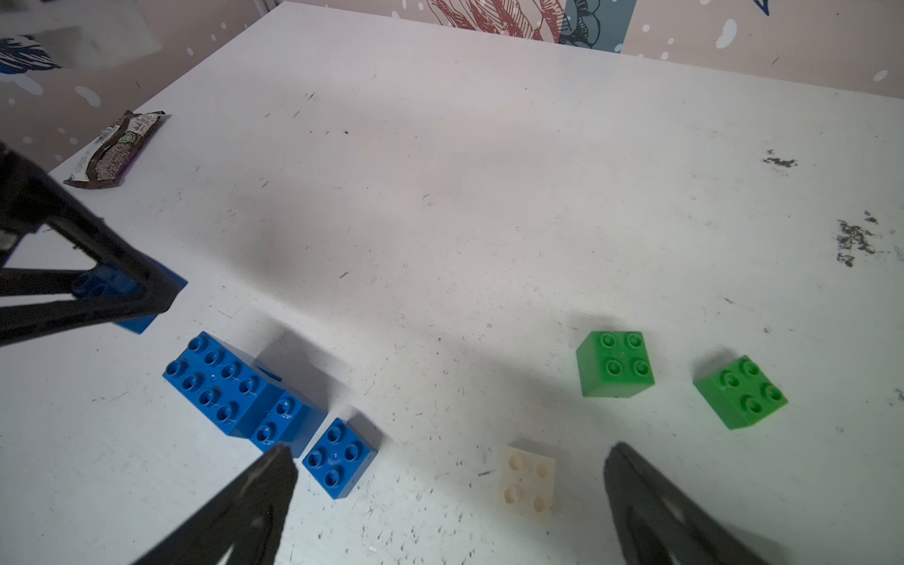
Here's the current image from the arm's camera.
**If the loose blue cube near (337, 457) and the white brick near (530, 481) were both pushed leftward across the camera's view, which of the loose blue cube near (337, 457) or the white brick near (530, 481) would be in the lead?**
the loose blue cube

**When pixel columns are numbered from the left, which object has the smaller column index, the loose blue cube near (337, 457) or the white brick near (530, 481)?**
the loose blue cube

